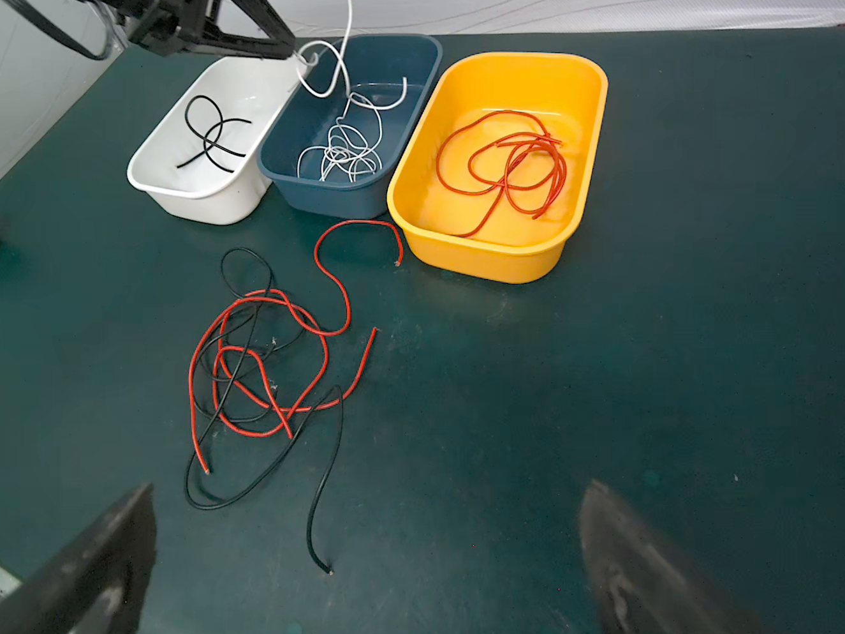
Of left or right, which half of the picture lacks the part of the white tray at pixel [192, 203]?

right

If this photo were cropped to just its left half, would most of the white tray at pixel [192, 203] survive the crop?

yes

